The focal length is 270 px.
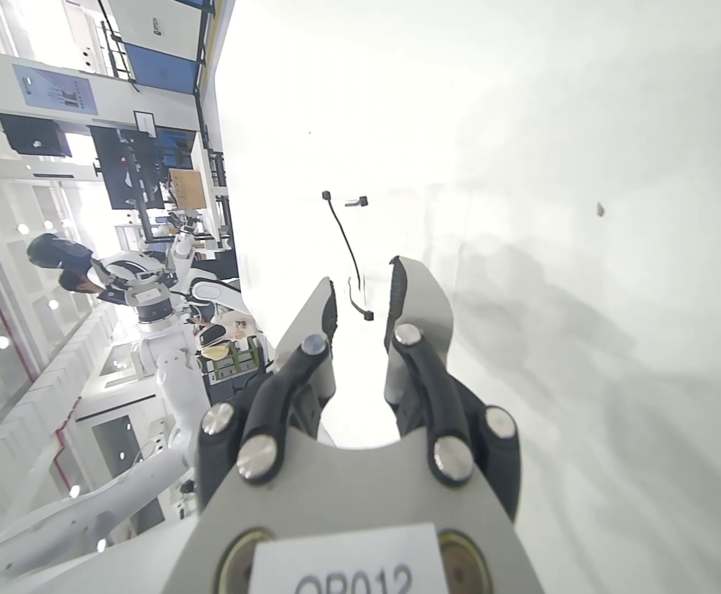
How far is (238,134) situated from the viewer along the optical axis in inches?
18.99

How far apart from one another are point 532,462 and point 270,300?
17.95 inches

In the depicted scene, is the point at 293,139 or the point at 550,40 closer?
the point at 550,40

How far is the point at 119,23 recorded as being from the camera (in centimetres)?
254.8

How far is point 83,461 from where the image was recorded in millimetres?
4007

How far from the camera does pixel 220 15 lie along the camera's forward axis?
2.31 meters

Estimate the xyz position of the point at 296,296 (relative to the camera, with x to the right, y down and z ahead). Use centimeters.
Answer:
(-9.6, 1.7, 36.0)

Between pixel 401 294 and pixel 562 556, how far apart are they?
14.3 centimetres

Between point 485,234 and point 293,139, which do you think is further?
point 293,139

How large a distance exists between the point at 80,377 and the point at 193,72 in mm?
5098

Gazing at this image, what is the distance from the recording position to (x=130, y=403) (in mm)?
4344

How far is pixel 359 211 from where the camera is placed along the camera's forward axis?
0.666 feet

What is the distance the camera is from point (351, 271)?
0.23 meters

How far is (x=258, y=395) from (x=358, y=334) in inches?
6.48

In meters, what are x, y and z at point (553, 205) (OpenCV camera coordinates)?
(0.073, -0.030, 0.098)

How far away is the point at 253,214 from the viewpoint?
1.612 feet

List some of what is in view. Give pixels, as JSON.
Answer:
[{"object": "long curved zip tie", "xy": [352, 254]}]

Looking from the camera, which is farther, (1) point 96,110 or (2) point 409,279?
(1) point 96,110
